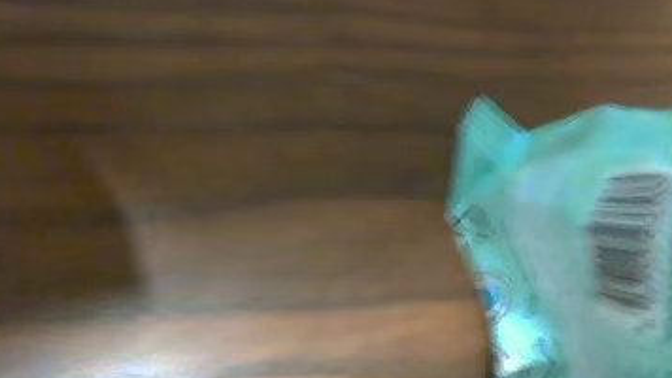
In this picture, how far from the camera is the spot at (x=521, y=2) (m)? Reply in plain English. About 0.144 m.
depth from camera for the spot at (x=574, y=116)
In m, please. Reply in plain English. About 0.148 m from the camera.
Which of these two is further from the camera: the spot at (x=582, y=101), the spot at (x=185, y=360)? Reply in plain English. The spot at (x=582, y=101), by depth.
